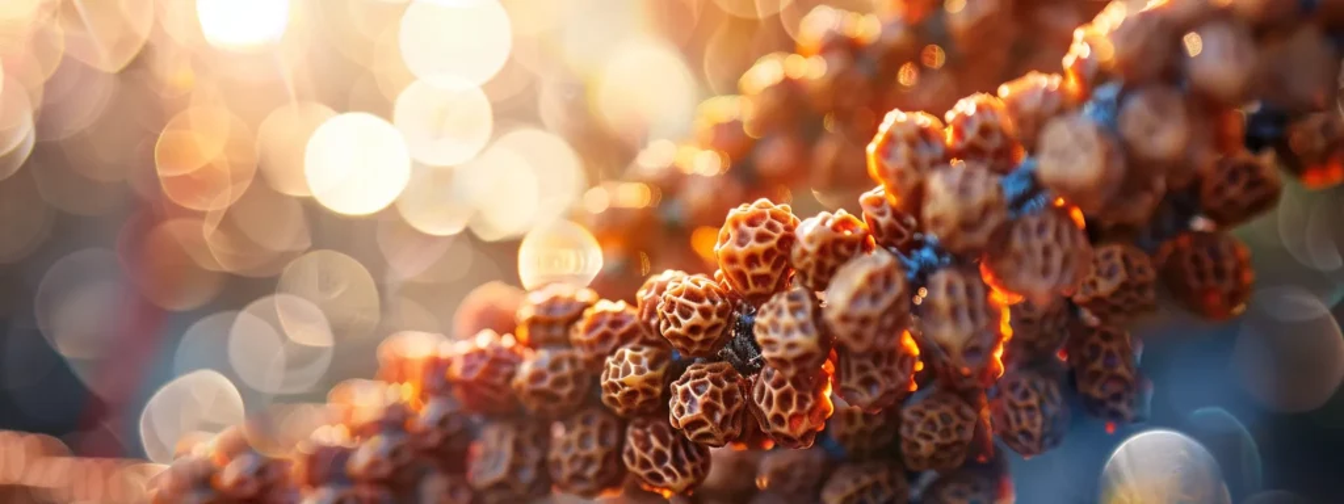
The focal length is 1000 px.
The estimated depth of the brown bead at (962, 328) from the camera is nine centimetres.
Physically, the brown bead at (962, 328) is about one centimetre in length.
